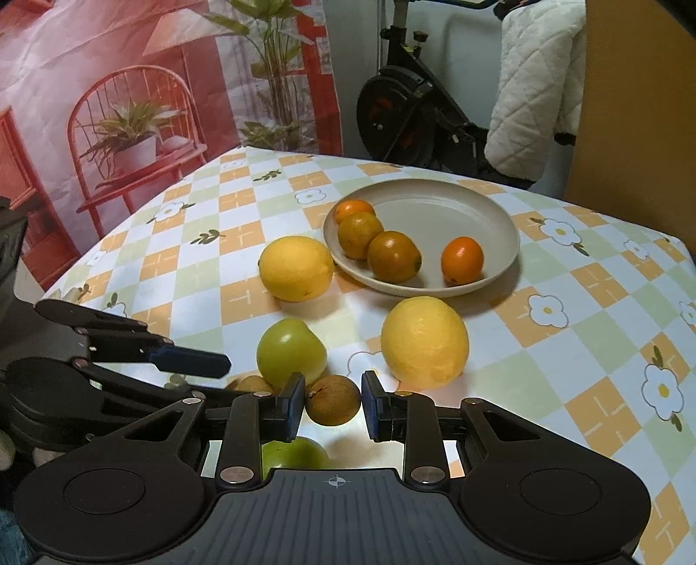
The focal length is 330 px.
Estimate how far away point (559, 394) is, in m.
0.19
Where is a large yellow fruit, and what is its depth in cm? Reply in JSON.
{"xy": [424, 334], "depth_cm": 18.1}
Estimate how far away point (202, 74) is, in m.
0.74
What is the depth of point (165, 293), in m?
0.32
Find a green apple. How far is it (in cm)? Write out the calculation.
Location: (288, 348)
Opposite edges: (264, 378), (314, 335)
Size in the image = √((314 − 264)² + (378 − 335)²) = 66 px
Actual size ≈ 4.4 cm
Distance = focal length × actual size / size in the image = 330 × 4.4 / 66 = 22.0 cm
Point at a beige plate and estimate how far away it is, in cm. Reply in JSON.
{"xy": [433, 212], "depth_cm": 34.7}
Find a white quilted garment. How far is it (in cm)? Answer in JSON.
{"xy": [542, 73], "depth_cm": 44.5}
